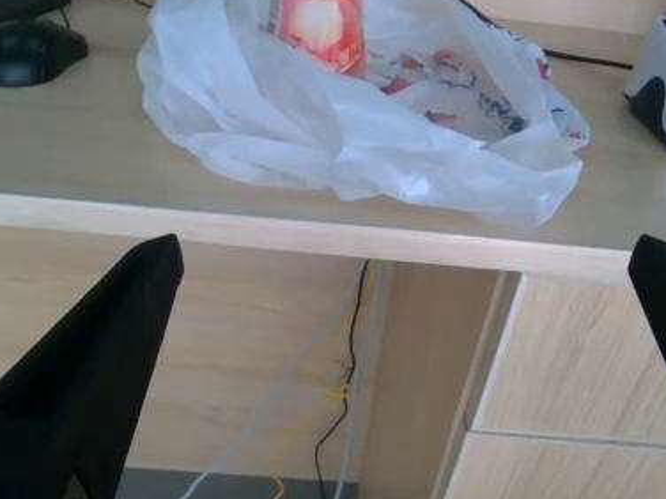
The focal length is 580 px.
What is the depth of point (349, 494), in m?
1.16
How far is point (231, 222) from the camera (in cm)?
30.8
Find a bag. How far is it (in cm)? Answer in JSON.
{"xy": [452, 133], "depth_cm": 23.6}
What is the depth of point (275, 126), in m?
0.32
